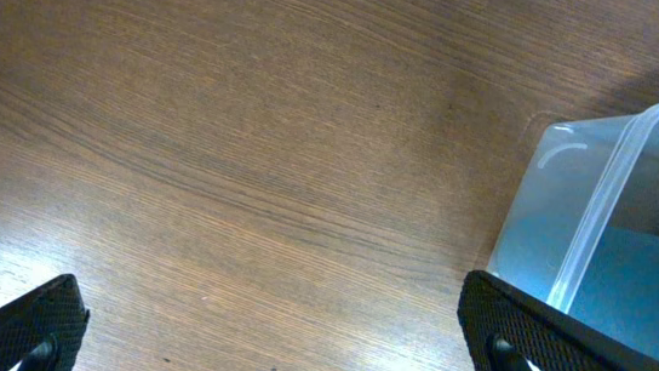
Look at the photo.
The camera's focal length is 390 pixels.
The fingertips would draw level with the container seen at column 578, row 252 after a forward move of 87 mm.
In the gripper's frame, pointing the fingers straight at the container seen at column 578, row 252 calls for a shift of 157 mm to the right and 61 mm down.
